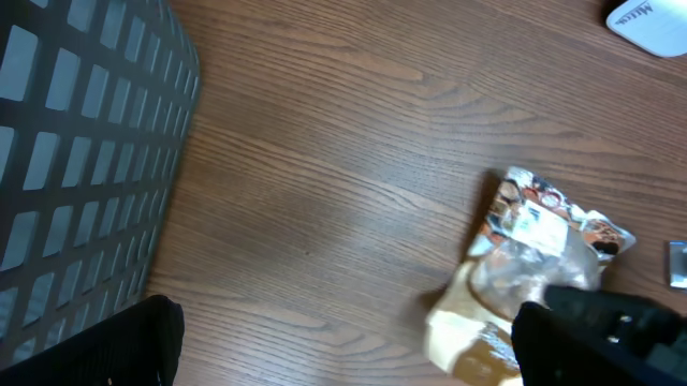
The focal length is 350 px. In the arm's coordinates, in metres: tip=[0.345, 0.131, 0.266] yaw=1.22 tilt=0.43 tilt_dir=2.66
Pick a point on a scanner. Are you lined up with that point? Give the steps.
Scanner: at (649, 19)
Spot straight below the gripper: (328, 217)
Error right in the picture ≈ 0.311 m
Error up in the picture ≈ 0.198 m
Picture right, in the arm's axes = (cos(yaw), sin(yaw)) = (cos(1.22), sin(1.22)) = (0.344, 0.939)
Picture up, in the arm's axes = (-sin(yaw), cos(yaw)) = (-0.939, 0.344)
Move = error right · picture right + error up · picture up = 0.311 · (0.344, 0.939) + 0.198 · (-0.939, 0.344) = (-0.079, 0.360) m
Goal = tip + move = (0.345, 0.131) + (-0.079, 0.360) = (0.266, 0.491) m
Length of the move = √((-0.079)² + 0.360²) = 0.369 m
Lined up (within 0.02 m)? 0.369 ≥ 0.02, so no
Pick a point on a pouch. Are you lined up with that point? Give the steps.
Pouch: at (536, 257)
Spot straight below the gripper: (328, 217)
Error right in the picture ≈ 0.205 m
Error up in the picture ≈ -0.037 m
Picture right, in the arm's axes = (cos(yaw), sin(yaw)) = (cos(1.22), sin(1.22)) = (0.344, 0.939)
Picture up, in the arm's axes = (-sin(yaw), cos(yaw)) = (-0.939, 0.344)
Move = error right · picture right + error up · picture up = 0.205 · (0.344, 0.939) + (-0.037) · (-0.939, 0.344) = (0.105, 0.180) m
Goal = tip + move = (0.345, 0.131) + (0.105, 0.180) = (0.450, 0.311) m
Length of the move = √(0.105² + 0.180²) = 0.208 m
Lined up (within 0.02 m)? 0.208 ≥ 0.02, so no
